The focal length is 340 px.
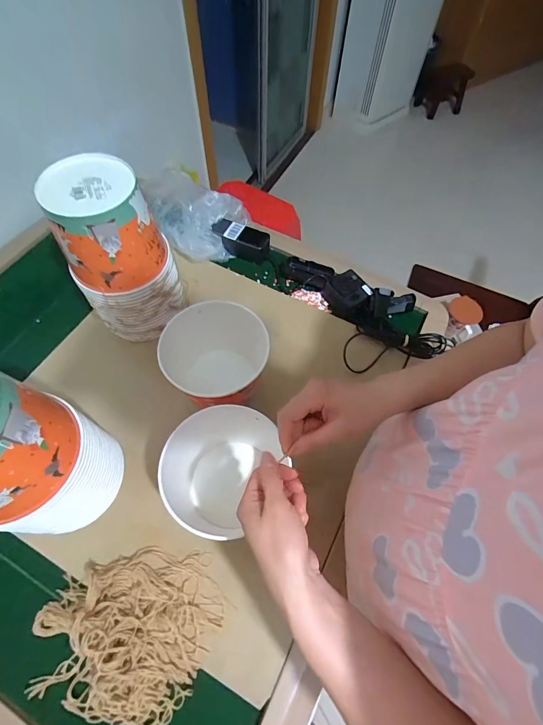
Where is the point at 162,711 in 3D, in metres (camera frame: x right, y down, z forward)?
(-0.134, 0.428, 0.413)

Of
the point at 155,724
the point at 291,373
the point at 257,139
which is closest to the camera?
the point at 155,724

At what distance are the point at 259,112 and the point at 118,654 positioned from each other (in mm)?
2716

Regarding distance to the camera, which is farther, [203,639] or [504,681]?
[203,639]

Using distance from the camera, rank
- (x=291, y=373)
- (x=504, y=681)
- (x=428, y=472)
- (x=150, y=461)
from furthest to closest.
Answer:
(x=291, y=373) → (x=150, y=461) → (x=428, y=472) → (x=504, y=681)

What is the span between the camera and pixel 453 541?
241 mm

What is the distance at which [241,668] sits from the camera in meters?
0.439

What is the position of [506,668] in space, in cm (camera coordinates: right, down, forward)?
(12.5, 16.3, 18.0)

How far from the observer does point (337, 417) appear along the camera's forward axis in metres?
0.335

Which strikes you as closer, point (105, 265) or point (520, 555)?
point (520, 555)

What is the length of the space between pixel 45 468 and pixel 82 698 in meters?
0.308

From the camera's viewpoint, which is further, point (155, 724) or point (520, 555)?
point (155, 724)

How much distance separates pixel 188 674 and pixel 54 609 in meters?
0.198

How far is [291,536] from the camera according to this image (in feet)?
0.926

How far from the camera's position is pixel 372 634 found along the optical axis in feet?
0.880

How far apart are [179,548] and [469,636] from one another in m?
0.406

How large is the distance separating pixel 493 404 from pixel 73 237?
521 mm

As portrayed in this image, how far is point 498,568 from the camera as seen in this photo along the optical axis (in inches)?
8.02

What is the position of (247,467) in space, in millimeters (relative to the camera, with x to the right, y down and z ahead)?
(-40, 170, 552)

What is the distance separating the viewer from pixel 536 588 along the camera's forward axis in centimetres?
18.2

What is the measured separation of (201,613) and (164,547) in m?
0.102

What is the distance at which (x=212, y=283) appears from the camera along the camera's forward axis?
0.740 m

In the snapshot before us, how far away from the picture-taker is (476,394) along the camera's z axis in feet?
0.949
